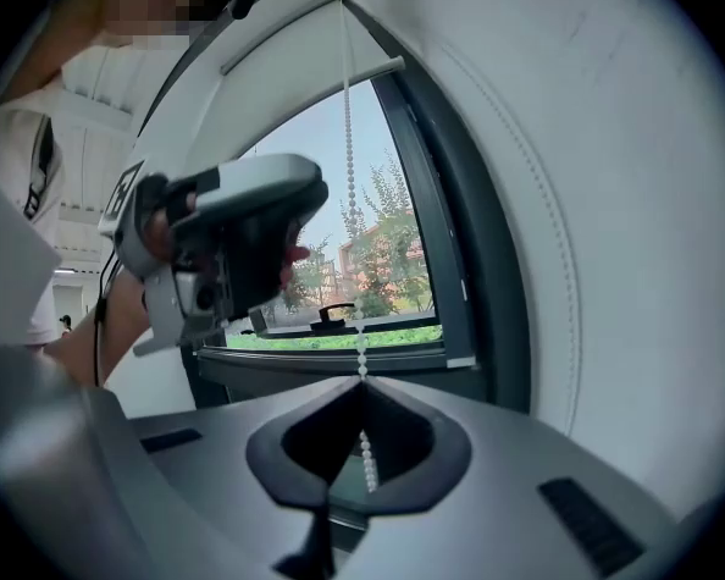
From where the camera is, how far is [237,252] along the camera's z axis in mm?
133

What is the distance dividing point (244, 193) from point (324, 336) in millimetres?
497

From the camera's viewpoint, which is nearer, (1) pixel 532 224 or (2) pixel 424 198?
(1) pixel 532 224

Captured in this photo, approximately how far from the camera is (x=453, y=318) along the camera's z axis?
19.3 cm

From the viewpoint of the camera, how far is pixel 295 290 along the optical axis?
573mm

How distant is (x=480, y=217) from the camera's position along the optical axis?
0.494 feet

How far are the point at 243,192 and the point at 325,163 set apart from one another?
460mm

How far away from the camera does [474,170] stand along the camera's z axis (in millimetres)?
150

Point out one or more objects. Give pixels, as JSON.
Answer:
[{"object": "black window handle", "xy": [324, 314]}]

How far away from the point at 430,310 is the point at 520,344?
11.65 inches

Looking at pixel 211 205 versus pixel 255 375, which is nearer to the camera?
pixel 211 205

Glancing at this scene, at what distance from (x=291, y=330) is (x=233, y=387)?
257 millimetres

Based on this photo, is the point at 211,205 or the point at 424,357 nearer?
the point at 211,205

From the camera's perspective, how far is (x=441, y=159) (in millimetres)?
182

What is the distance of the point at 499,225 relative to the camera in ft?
0.47

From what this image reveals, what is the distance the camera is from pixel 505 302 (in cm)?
14.2

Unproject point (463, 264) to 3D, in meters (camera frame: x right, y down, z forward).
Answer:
(0.115, -0.029, 0.193)

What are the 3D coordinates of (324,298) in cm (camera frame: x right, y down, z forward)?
(-11.4, 2.5, 53.9)
